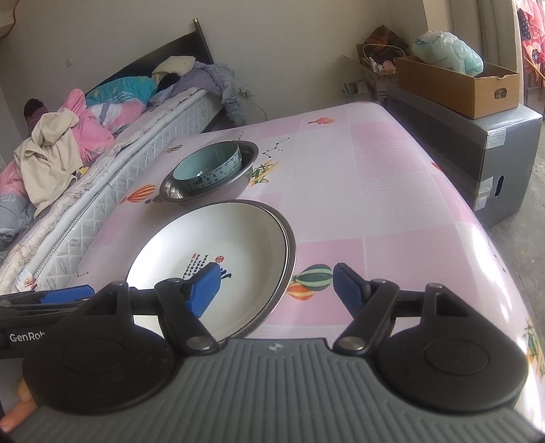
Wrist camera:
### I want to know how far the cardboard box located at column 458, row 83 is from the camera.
481 mm.

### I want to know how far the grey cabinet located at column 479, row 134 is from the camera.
474 mm.

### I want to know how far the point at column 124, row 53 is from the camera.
1532 mm.

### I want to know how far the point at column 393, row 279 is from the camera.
208 mm.

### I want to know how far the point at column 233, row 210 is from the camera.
298 mm.

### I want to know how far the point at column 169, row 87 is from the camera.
1374 mm.

